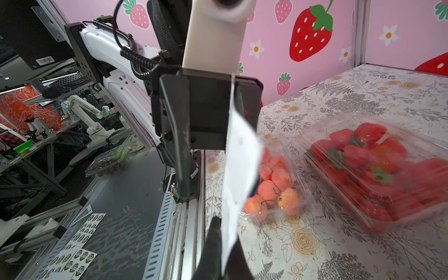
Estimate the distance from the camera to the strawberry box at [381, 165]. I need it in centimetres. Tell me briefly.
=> I'd estimate 24.6 centimetres.
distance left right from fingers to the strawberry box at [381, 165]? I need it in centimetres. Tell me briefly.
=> Should be 25.1 centimetres right.
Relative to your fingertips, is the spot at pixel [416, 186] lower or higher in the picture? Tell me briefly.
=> The spot at pixel [416, 186] is higher in the picture.
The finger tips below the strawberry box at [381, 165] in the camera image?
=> Yes.
